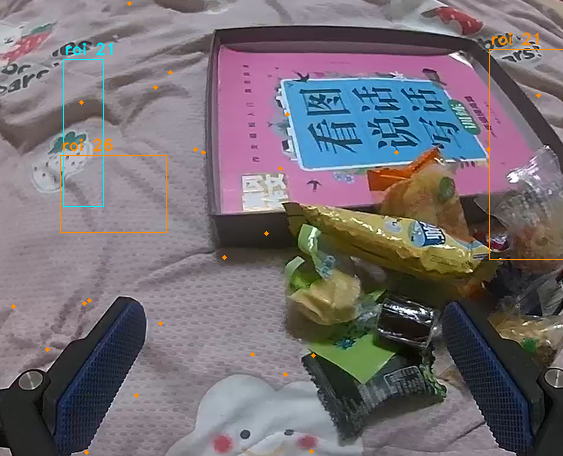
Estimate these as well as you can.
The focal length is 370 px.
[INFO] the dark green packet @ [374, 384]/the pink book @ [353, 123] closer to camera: the dark green packet
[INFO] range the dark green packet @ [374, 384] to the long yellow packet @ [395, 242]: 0.073 m
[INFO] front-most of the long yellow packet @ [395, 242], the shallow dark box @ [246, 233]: the long yellow packet
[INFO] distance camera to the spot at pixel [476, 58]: 0.353 m
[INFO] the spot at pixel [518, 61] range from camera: 0.359 m
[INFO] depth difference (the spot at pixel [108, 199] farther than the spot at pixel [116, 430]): 0.072 m
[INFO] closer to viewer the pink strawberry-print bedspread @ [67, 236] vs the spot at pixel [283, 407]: the spot at pixel [283, 407]
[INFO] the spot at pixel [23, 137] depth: 0.266 m
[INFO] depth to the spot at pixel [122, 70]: 0.301 m
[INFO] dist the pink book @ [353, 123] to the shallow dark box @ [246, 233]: 0.142 m
